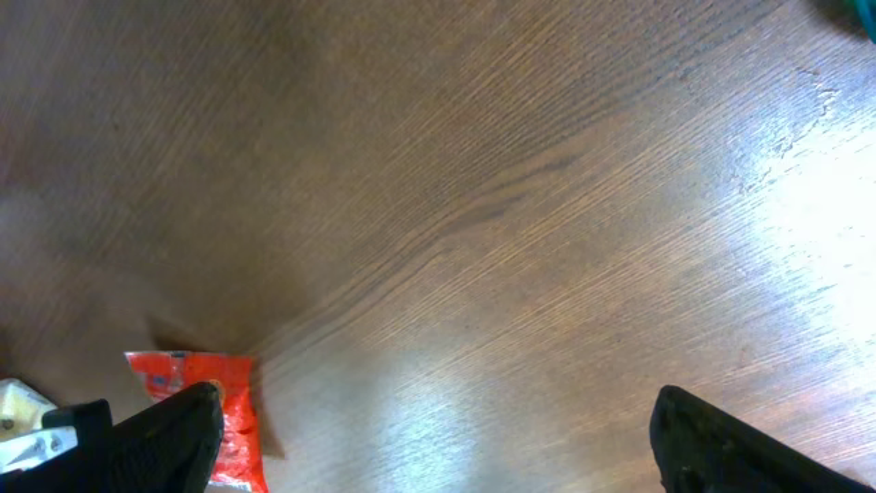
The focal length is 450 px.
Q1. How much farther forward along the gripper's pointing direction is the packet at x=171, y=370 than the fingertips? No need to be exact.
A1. About 10in.

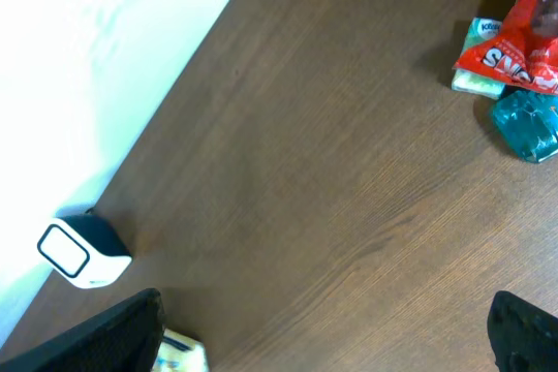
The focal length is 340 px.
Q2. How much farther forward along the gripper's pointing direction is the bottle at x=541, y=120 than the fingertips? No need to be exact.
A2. About 10in.

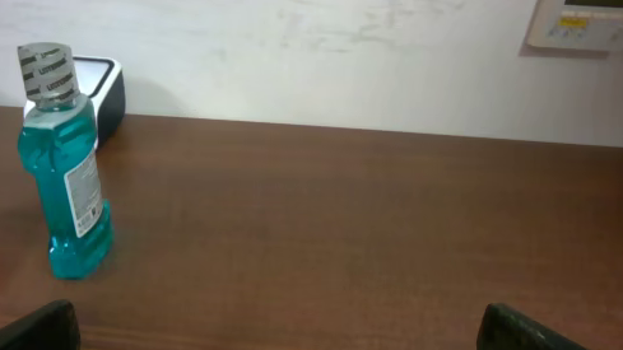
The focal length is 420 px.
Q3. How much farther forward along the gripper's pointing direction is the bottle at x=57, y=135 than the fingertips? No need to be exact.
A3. About 7in.

